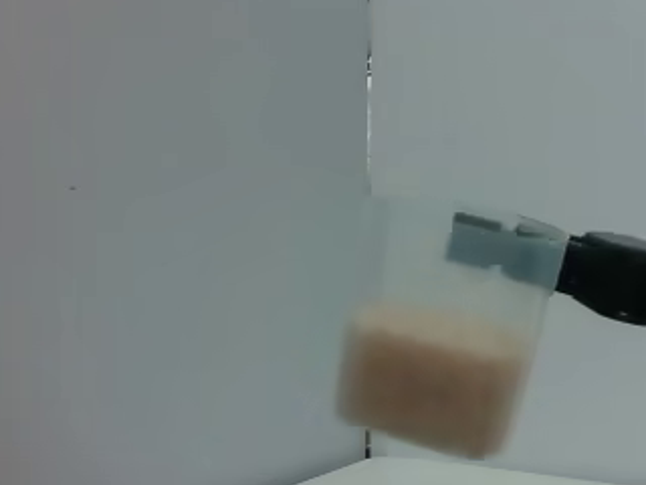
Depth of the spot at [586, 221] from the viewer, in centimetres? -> roughly 85.1 centimetres
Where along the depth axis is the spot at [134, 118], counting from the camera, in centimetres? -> roughly 70.4 centimetres
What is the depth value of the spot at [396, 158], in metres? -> roughly 0.913 metres
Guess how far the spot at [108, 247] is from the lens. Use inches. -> roughly 27.2 inches
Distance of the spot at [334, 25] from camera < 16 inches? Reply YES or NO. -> NO
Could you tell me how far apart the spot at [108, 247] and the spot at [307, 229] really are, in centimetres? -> roughly 20.2 centimetres
